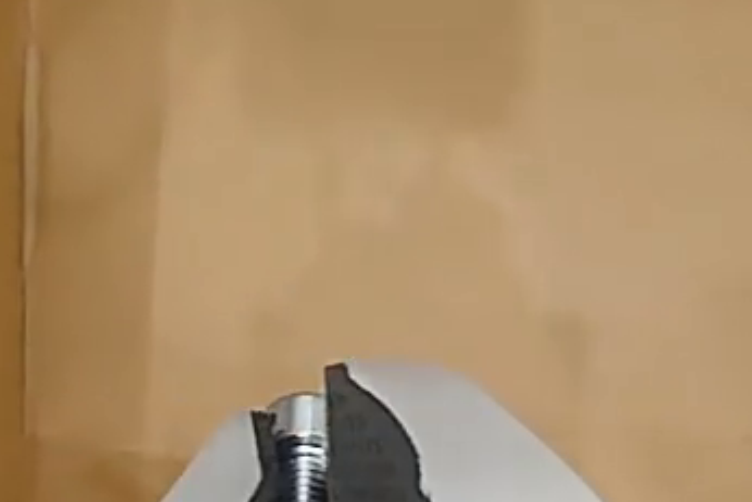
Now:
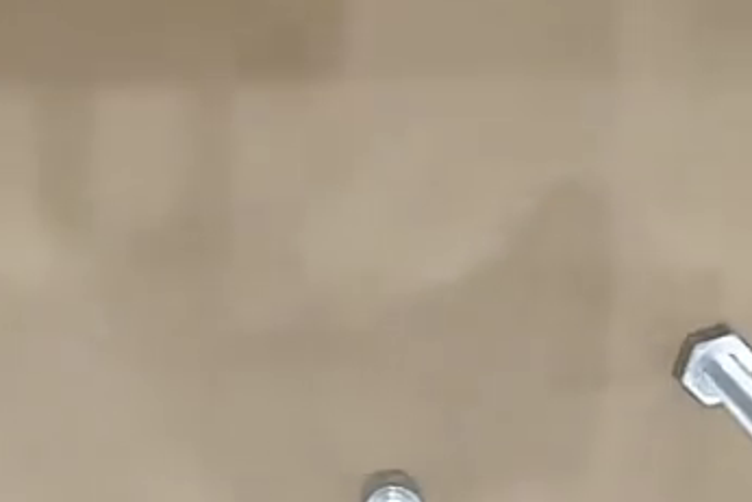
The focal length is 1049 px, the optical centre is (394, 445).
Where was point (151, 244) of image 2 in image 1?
[512, 94]
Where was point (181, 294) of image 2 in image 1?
[523, 139]
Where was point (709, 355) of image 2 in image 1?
out of view
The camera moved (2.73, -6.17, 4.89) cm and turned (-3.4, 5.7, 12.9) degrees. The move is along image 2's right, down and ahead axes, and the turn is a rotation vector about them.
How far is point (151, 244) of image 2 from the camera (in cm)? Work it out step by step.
In image 1: (512, 94)
Lens distortion: small
With the camera's turn undone = (512, 94) rotated by (3.4, -5.7, -12.9) degrees = (320, 19)
Shift in y = 19 − 244 = -225 px
Pixels from centre = 19 − 445 = -426 px
Depth = (focal length × move down − pixels from centre × move ahead) ÷ shift = (1049 × (-6.17) − (-426) × 4.89) ÷ (-225) = (-6472.33 − (-2083.14)) ÷ (-225) = -4389.19 ÷ (-225) = 19.5 cm
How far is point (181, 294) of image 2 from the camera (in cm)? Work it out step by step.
In image 1: (523, 139)
Lens distortion: small
With the camera's turn undone = (523, 139) rotated by (3.4, -5.7, -12.9) degrees = (341, 62)
Shift in y = 62 − 294 = -232 px
Pixels from centre = 62 − 445 = -383 px
Depth = (focal length × move down − pixels from centre × move ahead) ÷ shift = (1049 × (-6.17) − (-383) × 4.89) ÷ (-232) = (-6472.33 − (-1872.87)) ÷ (-232) = -4599.46 ÷ (-232) = 19.8 cm
